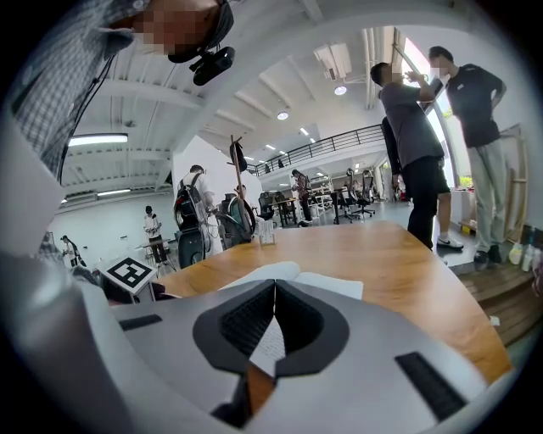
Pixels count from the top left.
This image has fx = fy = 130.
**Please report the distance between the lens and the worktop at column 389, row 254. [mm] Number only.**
329

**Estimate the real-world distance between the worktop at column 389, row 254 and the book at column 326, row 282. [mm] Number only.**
260

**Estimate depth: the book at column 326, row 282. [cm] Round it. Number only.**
28

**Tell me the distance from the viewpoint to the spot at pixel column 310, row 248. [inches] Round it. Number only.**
22

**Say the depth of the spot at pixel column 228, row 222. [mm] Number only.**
981

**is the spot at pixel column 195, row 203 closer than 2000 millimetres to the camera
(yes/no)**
yes

